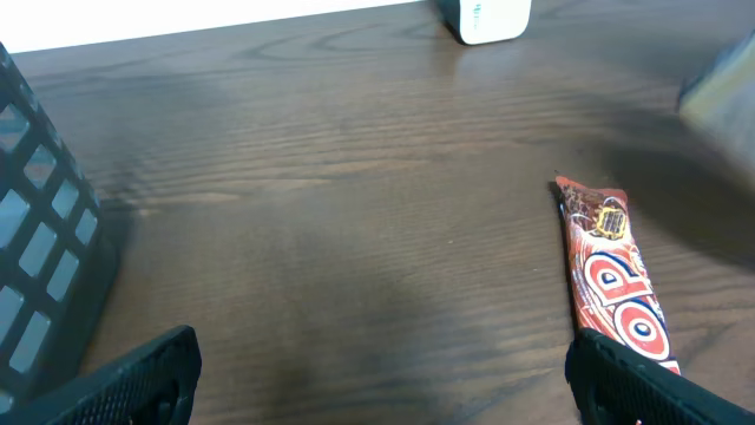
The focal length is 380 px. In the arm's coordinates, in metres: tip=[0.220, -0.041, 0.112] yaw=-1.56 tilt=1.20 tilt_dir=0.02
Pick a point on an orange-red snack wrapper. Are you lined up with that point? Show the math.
Orange-red snack wrapper: pixel (617, 305)
Spot straight below the gripper: below the picture
Gap right in the picture ≈ 0.132 m
Gap up in the picture ≈ 0.069 m
Picture right, in the arm's axes = (cos(yaw), sin(yaw)) = (cos(-1.56), sin(-1.56)) = (0.011, -1.000)
Picture up, in the arm's axes = (-sin(yaw), cos(yaw)) = (1.000, 0.011)
Move = gap right × picture right + gap up × picture up = 0.132 × (0.011, -1.000) + 0.069 × (1.000, 0.011) = (0.070, -0.131) m
Target = tip + move = (0.220, -0.041) + (0.070, -0.131) = (0.290, -0.172) m
Distance to move = √(0.070² + (-0.131)²) = 0.149 m
Lined up (within 0.02 m)? 0.149 ≥ 0.02, so no
